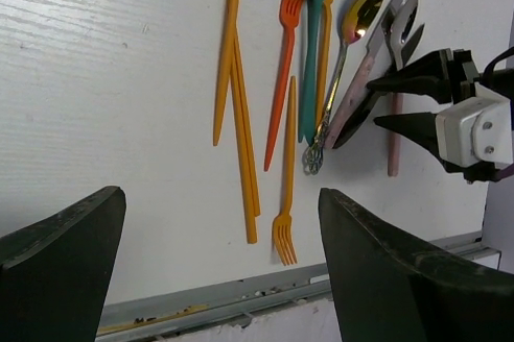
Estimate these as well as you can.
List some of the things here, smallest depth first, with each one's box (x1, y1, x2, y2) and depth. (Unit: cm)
- orange chopstick: [231, 34, 258, 244]; 34.5 cm
- orange wooden fork: [272, 76, 298, 265]; 39.7 cm

